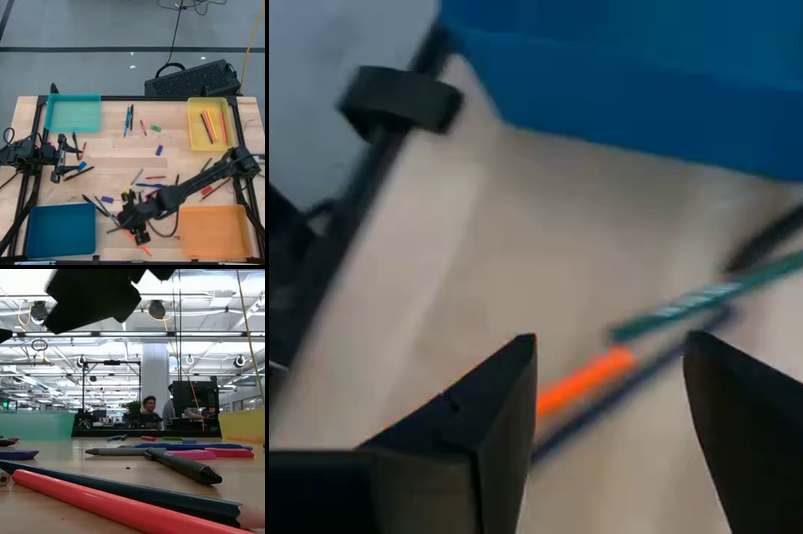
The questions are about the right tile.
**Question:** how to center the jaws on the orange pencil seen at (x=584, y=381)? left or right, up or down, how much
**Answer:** left by 3 mm, down by 56 mm

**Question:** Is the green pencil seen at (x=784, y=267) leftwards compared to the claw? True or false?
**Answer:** false

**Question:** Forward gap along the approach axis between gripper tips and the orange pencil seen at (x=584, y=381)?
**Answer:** ~71 mm

